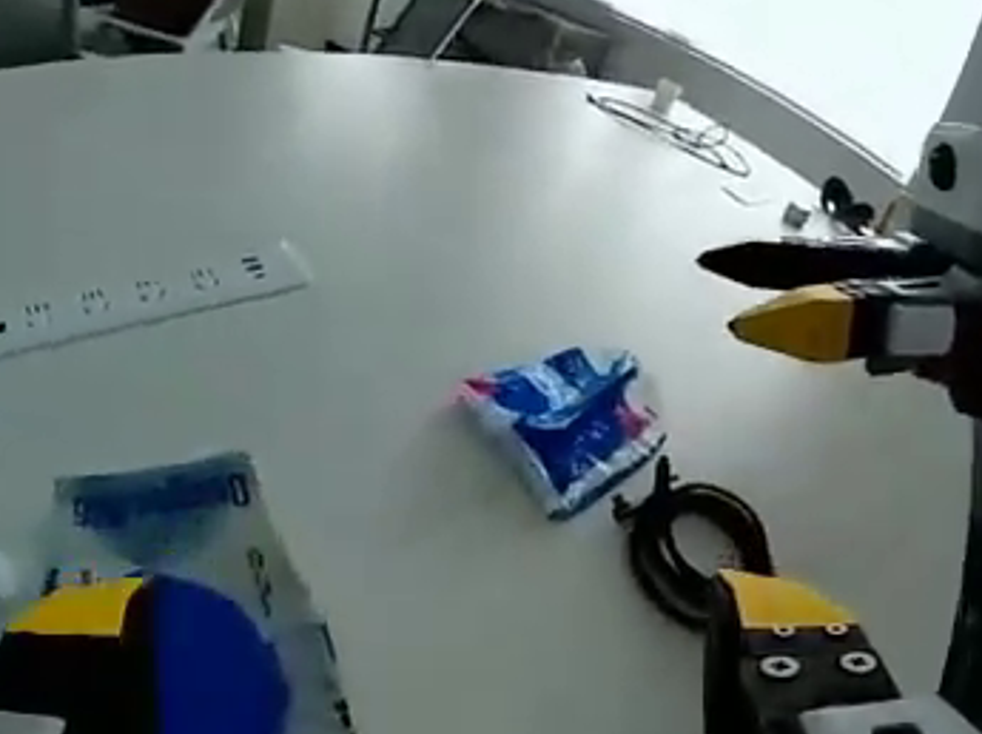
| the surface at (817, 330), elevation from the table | 19.0 centimeters. |
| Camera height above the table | 26.8 centimeters. |
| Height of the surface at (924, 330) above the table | 21.1 centimeters. |
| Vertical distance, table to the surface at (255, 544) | 1.7 centimeters. |
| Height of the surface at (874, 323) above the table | 20.3 centimeters. |
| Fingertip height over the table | 15.6 centimeters. |
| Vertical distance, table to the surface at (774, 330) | 18.1 centimeters. |
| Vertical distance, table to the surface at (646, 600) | 0.0 centimeters. |
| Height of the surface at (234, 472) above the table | 2.9 centimeters. |
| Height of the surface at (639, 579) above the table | 0.0 centimeters. |
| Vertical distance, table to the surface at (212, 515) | 2.0 centimeters. |
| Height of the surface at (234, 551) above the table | 1.5 centimeters. |
